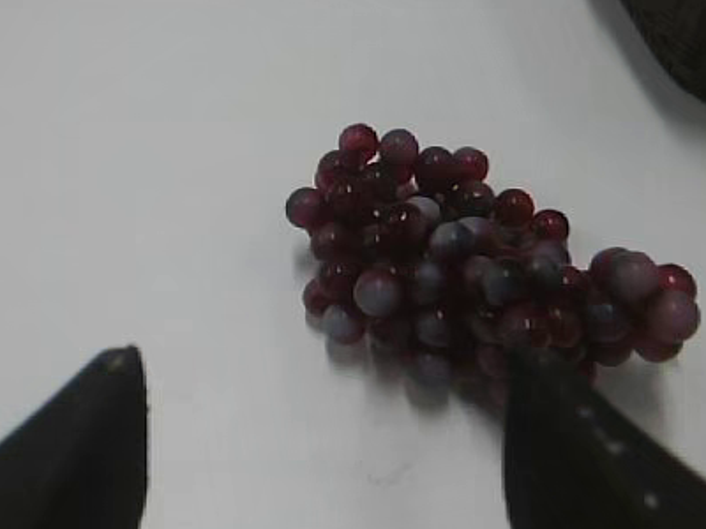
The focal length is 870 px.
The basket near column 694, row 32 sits 17.4 inches from the camera.
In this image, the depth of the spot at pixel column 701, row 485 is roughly 3.5 inches.
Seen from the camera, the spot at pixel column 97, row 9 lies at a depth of 19.7 inches.
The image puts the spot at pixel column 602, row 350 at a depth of 13.5 inches.
